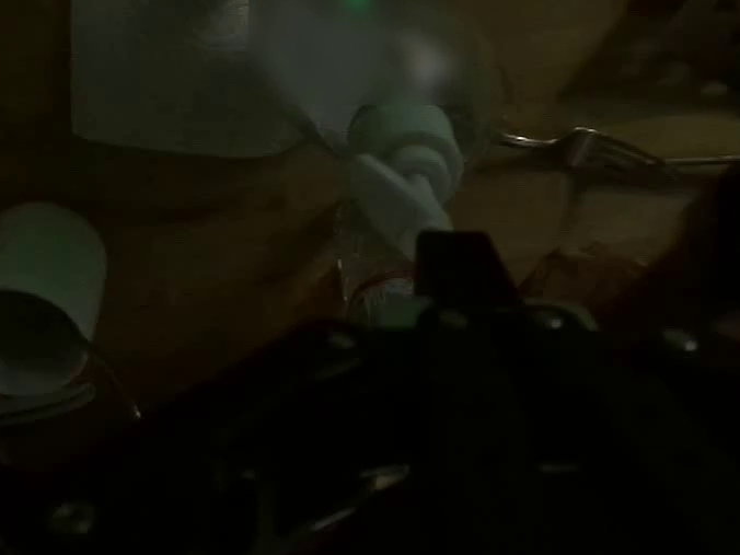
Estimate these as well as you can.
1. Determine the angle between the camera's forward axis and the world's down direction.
40°
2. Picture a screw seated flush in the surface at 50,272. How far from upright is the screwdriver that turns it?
85°
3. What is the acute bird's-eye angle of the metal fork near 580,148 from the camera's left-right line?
17°
